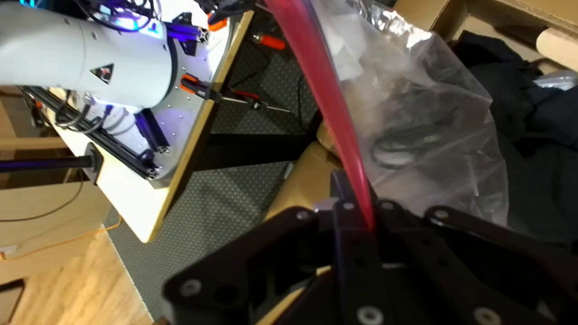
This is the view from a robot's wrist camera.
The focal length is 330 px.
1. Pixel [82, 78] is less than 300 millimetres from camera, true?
No.
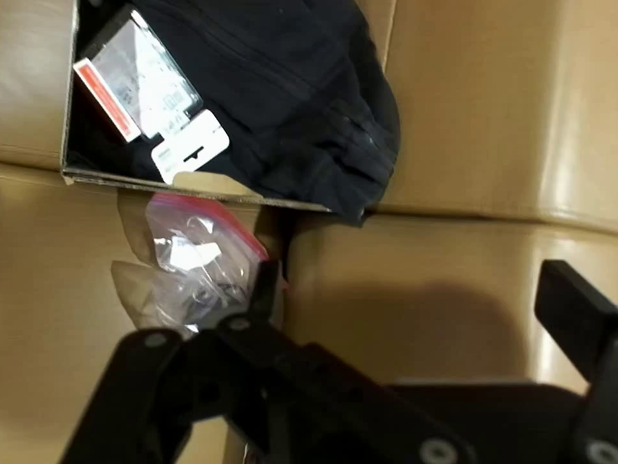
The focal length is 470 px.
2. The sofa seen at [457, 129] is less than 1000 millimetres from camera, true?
Yes.
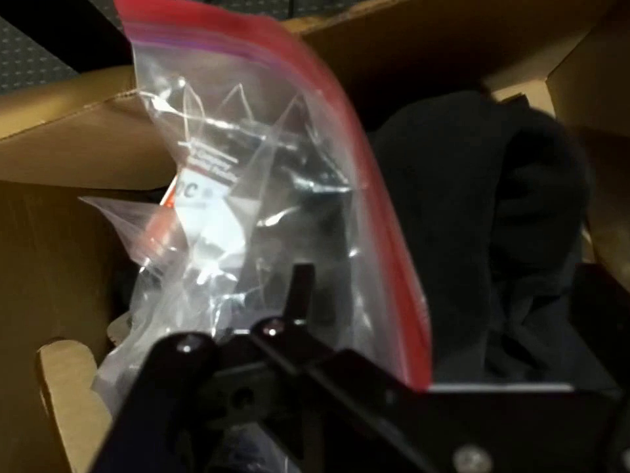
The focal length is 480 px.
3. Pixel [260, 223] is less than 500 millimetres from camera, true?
Yes.
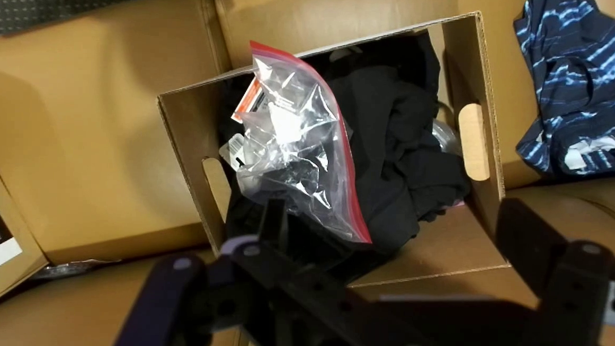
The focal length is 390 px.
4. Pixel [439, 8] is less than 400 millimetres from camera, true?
No.
